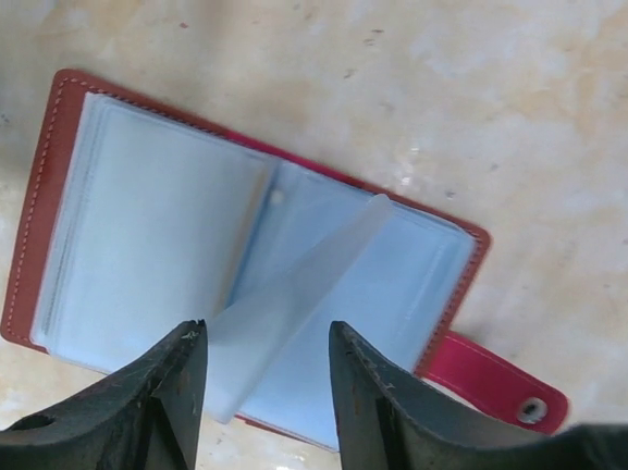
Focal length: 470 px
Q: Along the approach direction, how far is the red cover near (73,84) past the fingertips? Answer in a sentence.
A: The red cover near (73,84) lies ahead of the gripper tips, along the gripper axis, by 6.8 cm.
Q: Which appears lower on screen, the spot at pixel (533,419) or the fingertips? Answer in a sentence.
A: The spot at pixel (533,419) is lower in the picture.
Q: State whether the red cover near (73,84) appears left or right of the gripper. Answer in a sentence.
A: With respect to the fingers, the red cover near (73,84) is located on the left.
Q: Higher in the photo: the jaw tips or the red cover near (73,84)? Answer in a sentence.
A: The red cover near (73,84) is higher in the photo.
